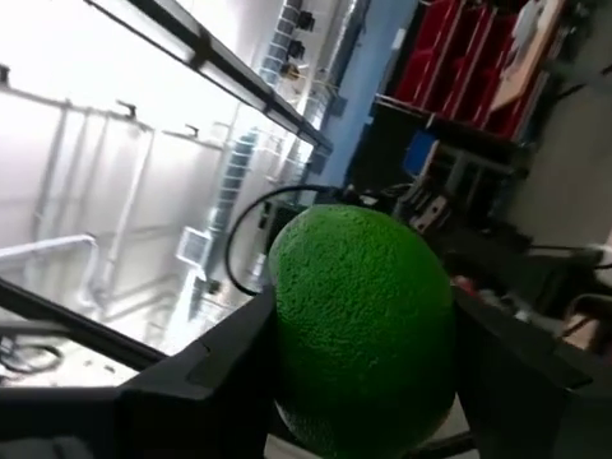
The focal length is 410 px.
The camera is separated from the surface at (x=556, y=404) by 0.06 metres.
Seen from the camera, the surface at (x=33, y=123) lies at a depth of 2.20 metres.
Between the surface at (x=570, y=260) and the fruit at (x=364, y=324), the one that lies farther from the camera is the surface at (x=570, y=260).
